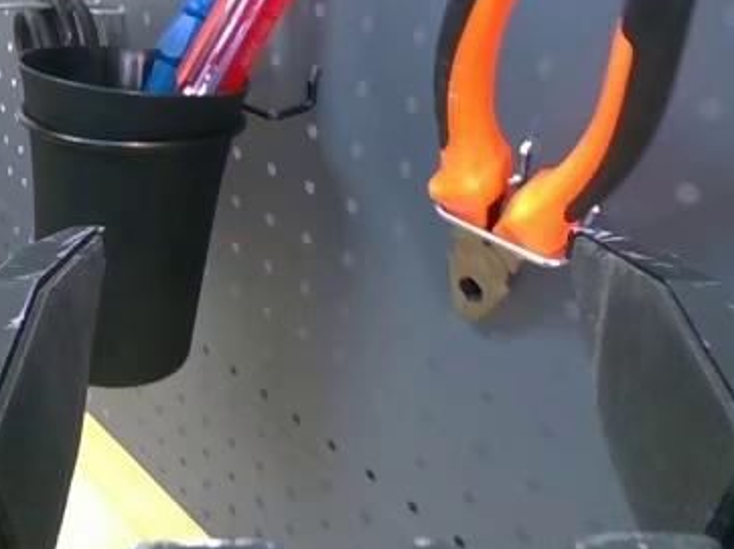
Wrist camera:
distance camera to pixel [728, 501]:
0.087 m
distance camera to pixel [532, 163]:
0.261 m
distance camera to pixel [311, 69]:
0.313 m
distance camera to pixel [479, 276]:
0.263 m
distance camera to pixel [61, 86]:
0.246 m
distance camera to pixel [157, 323]:
0.297 m
